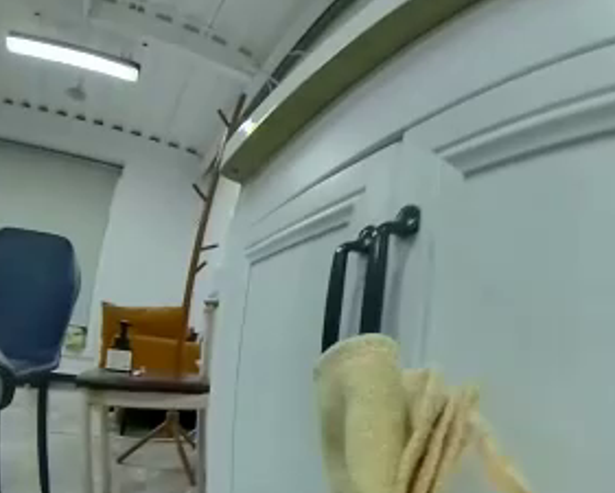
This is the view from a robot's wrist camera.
In this photo, does the surface at <355, 143> lie less than 10 cm from the point the shot was taken from? Return a boolean.

False

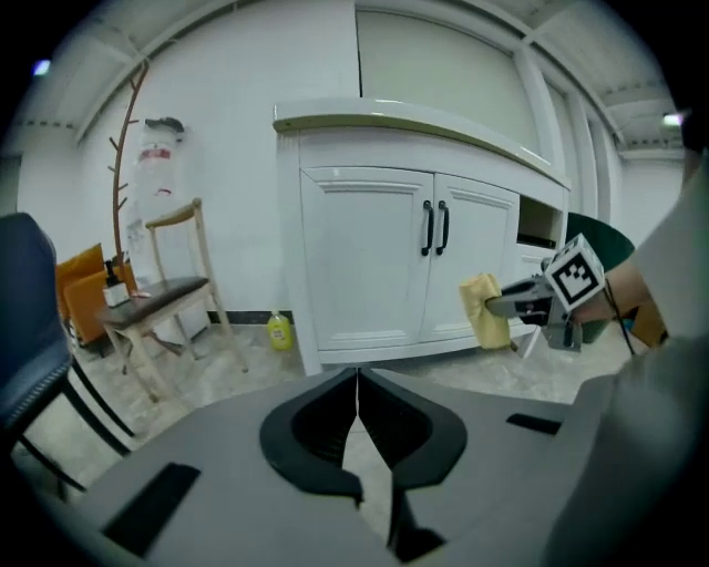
In this photo, does the cloth @ <484, 311> lie less than 10 cm from the point the shot was taken from? Return a boolean.

False

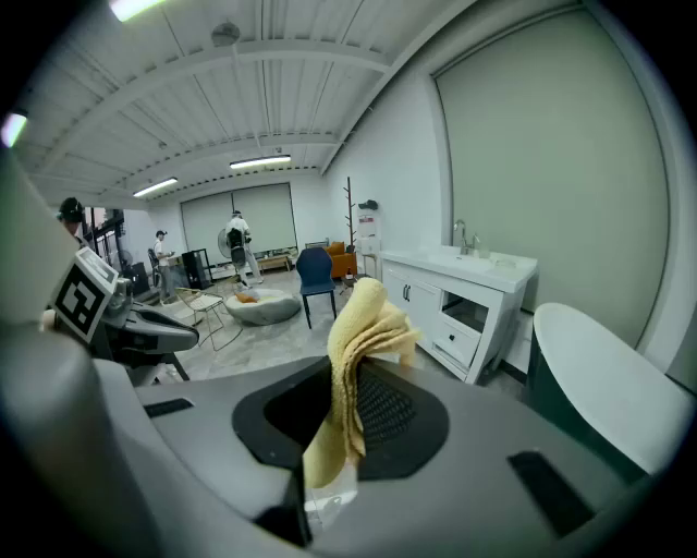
In this photo, does the surface at <295, 349> lie less than 60 cm from the point the shot was taken from? Return a boolean.

False

